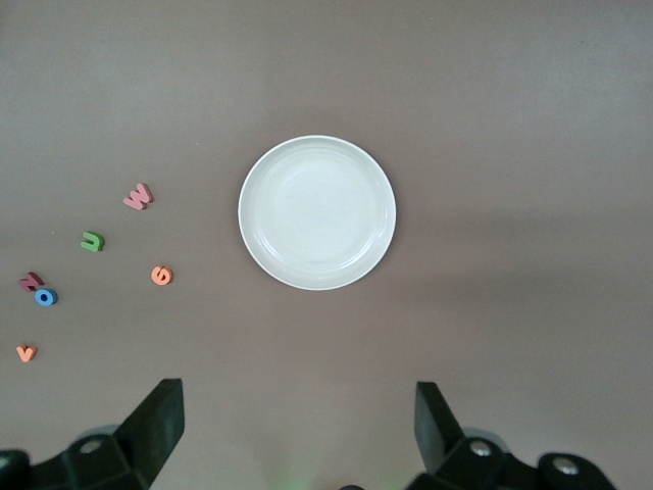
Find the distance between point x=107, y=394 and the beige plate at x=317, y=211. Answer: 0.437 metres
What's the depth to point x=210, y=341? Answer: 0.577 metres
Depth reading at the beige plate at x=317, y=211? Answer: 0.517 metres
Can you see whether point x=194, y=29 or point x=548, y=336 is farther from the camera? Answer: point x=548, y=336
